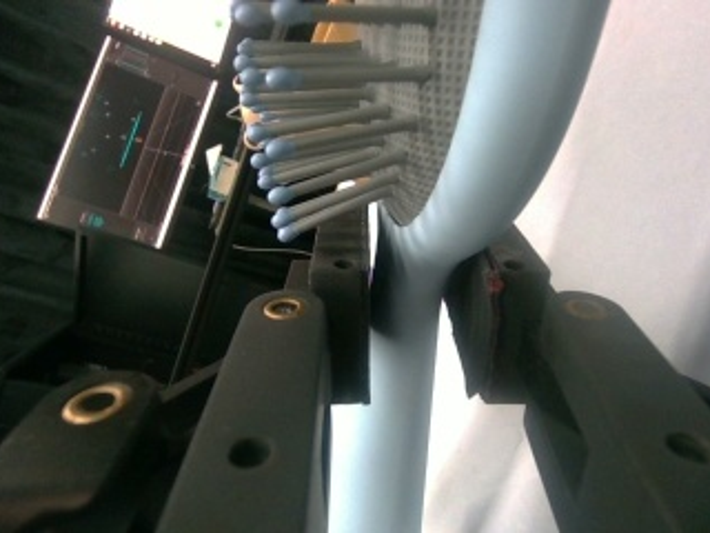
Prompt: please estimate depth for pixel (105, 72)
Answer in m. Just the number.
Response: 1.52

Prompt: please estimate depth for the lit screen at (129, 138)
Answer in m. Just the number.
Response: 1.54

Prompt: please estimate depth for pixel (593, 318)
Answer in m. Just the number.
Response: 0.07

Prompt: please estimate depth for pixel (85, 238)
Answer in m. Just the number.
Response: 1.58

